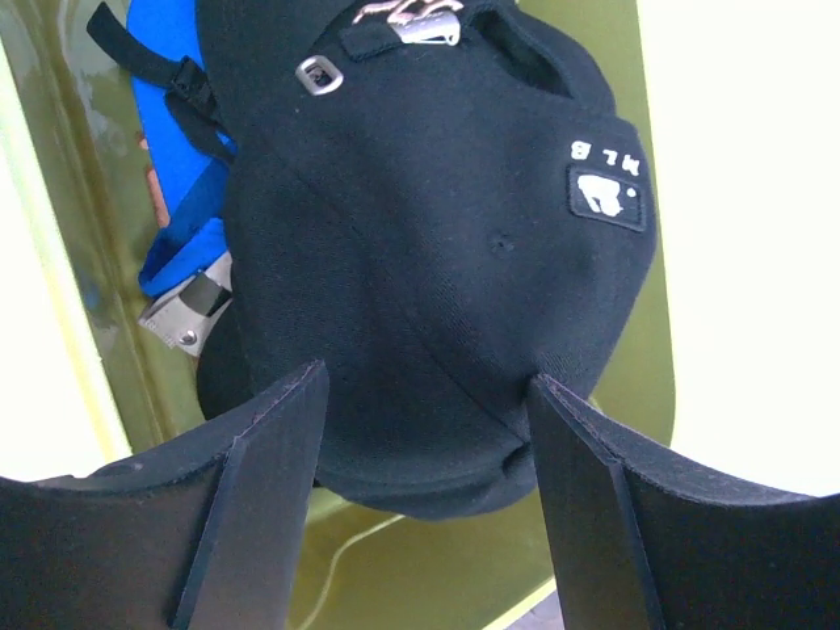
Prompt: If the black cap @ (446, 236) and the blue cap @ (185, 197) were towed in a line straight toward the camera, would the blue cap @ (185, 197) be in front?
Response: no

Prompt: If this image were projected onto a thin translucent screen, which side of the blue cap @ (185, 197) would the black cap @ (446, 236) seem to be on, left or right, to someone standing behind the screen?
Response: left

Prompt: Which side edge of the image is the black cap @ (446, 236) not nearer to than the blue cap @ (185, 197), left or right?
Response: left

